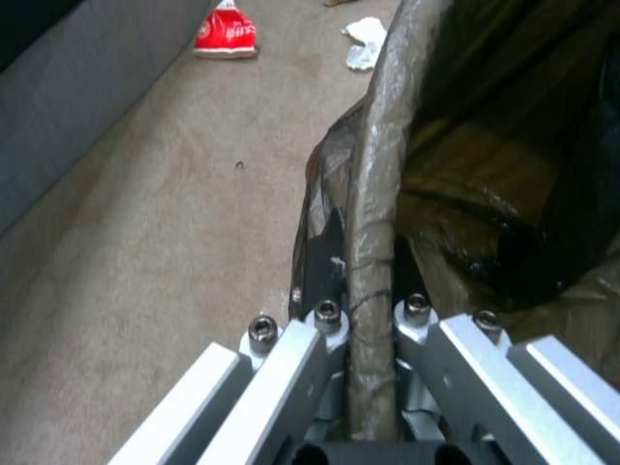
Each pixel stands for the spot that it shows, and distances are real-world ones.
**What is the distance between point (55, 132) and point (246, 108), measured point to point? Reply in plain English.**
Just about 14.1 in.

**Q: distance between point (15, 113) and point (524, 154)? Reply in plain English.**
27.1 in

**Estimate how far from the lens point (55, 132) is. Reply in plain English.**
The depth is 22.3 in.

